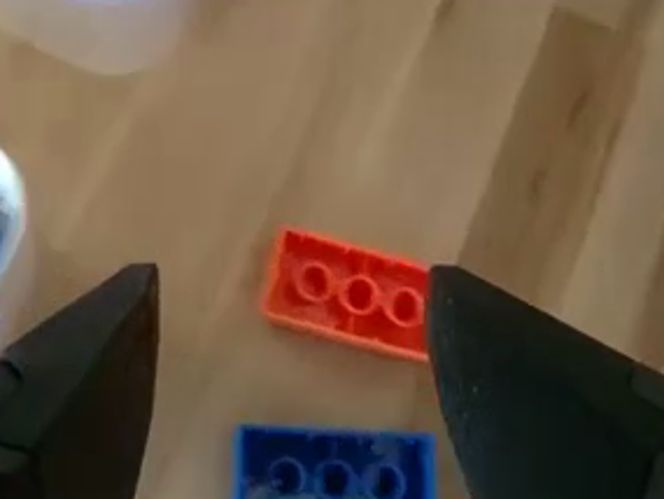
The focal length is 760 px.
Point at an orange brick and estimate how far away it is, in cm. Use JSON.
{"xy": [352, 290], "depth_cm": 26.5}
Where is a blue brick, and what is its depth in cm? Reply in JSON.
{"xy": [334, 479], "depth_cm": 24.6}
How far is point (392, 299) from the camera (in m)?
0.261
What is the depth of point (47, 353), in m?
0.076
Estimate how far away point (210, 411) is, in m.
0.266
